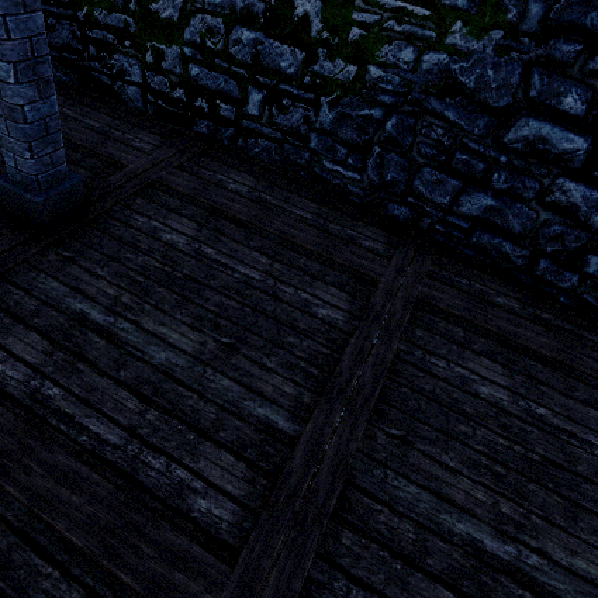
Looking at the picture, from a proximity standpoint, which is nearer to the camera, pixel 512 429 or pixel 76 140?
pixel 512 429

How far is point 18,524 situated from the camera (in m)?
2.36

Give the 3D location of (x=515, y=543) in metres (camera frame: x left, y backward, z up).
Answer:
(-1.25, -2.90, -1.42)

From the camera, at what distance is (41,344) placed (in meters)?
3.10

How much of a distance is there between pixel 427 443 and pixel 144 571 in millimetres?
1909

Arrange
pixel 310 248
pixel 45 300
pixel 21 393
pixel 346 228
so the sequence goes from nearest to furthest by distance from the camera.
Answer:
pixel 21 393, pixel 45 300, pixel 310 248, pixel 346 228

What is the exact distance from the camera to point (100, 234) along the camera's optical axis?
13.1 ft

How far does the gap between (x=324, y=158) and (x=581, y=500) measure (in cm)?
381

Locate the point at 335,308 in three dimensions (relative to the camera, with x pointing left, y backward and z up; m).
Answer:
(-0.30, -3.96, -0.07)

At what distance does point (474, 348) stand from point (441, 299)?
544 mm

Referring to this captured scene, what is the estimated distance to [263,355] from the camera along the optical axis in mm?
3450

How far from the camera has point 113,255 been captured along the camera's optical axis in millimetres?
3849

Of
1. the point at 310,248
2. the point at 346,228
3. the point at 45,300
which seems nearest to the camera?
the point at 45,300

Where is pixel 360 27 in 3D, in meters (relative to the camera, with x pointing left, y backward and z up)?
(-0.59, -4.20, 2.64)

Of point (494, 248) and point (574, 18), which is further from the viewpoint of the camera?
point (494, 248)

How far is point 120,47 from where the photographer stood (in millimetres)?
5393

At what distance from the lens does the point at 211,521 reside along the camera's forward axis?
259cm

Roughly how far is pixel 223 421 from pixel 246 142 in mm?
3730

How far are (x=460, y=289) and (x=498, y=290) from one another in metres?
0.41

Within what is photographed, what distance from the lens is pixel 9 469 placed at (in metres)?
2.49

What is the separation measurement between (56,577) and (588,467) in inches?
133

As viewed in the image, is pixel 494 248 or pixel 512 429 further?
pixel 494 248

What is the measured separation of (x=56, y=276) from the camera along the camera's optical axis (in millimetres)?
3550
